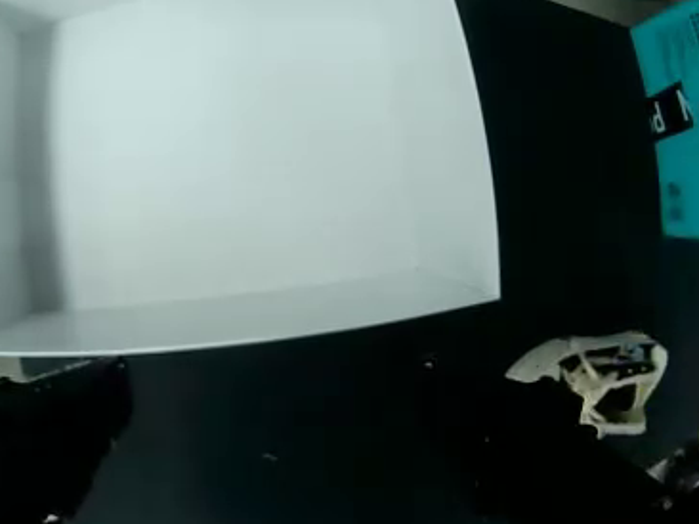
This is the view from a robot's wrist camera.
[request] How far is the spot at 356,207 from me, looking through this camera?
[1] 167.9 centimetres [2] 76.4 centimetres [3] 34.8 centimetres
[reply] [3]
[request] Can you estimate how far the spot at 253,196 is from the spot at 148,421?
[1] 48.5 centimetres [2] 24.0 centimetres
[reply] [2]
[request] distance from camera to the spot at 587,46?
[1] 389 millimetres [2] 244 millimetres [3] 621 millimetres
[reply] [1]
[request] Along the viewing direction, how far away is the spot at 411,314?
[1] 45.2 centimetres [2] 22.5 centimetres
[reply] [2]
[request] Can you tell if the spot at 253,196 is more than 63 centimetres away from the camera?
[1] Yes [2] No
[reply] [2]
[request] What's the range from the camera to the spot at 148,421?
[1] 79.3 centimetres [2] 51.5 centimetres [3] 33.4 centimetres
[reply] [3]
